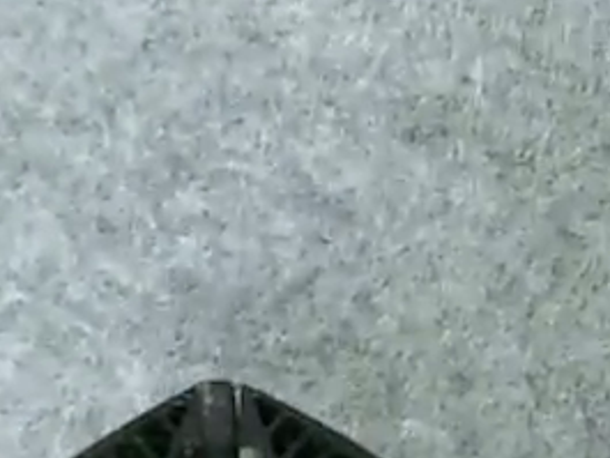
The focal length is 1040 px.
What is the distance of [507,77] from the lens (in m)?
0.128

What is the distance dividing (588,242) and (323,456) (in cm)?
4.5

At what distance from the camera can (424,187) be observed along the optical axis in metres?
0.127

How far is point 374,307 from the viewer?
0.126 metres

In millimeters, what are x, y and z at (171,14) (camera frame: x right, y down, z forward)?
(-15, -25, 121)

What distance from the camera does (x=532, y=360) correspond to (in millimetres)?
130

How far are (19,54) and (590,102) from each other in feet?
0.225

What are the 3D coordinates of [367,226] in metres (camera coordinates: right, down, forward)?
(0.007, 0.000, 0.126)

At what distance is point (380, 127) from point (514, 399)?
3.7 cm

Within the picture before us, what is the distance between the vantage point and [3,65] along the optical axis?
0.387 feet

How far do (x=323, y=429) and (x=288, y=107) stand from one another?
3.8cm

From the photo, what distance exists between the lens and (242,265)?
0.404 ft

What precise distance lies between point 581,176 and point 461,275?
0.064ft

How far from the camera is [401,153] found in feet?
0.414

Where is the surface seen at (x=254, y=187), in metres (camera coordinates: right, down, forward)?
(-0.006, -0.005, 0.123)

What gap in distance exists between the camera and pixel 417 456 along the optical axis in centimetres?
12.8

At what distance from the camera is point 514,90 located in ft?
0.421
